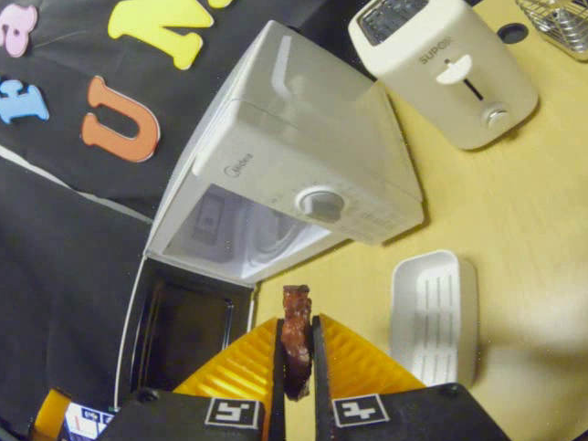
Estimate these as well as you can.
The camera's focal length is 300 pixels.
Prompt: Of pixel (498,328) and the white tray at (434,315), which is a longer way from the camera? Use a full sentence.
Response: Measured from the camera, the farther of pixel (498,328) and the white tray at (434,315) is the white tray at (434,315).

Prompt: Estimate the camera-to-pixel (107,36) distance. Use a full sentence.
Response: Measured from the camera, pixel (107,36) is 19.8 inches away.

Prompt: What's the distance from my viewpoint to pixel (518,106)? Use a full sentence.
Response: The estimated depth of pixel (518,106) from the camera is 8.6 inches.

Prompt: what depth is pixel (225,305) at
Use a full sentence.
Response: Seen from the camera, pixel (225,305) lies at a depth of 20.7 inches.

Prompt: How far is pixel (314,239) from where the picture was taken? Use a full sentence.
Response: The range from the camera to pixel (314,239) is 17.3 inches.

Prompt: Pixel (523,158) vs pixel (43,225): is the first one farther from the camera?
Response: nope

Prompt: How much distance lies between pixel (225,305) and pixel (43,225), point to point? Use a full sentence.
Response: The Euclidean distance from pixel (225,305) to pixel (43,225) measures 36.0 inches.

